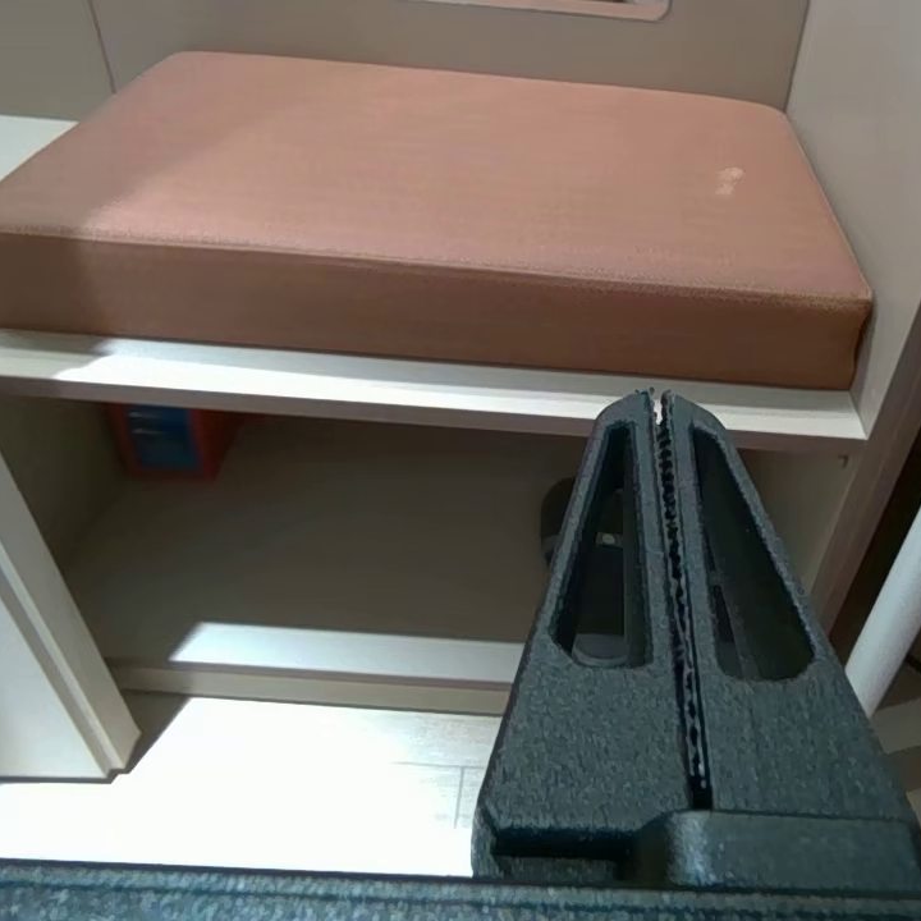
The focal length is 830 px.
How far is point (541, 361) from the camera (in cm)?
64.4
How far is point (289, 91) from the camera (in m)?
0.810
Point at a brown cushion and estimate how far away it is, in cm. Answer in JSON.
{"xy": [418, 192], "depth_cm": 66.4}
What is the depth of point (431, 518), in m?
0.993
